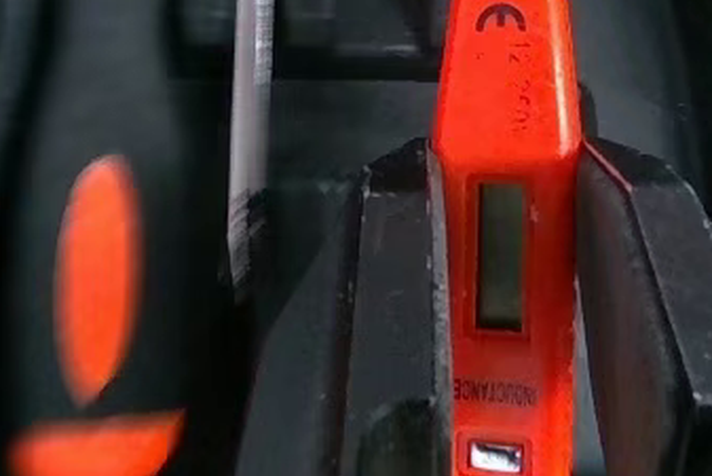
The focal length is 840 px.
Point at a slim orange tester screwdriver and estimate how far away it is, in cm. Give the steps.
Pixel: (506, 98)
Edges: (432, 162), (575, 166)
Apparent size = √((575 - 432)² + (166 - 162)²) = 143 px
True size ≈ 1.6 cm
Depth = focal length · true size / apparent size = 840 · 1.6 / 143 = 9.4 cm
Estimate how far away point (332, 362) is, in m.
0.06
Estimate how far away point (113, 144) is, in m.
0.12
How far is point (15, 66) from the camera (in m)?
0.12
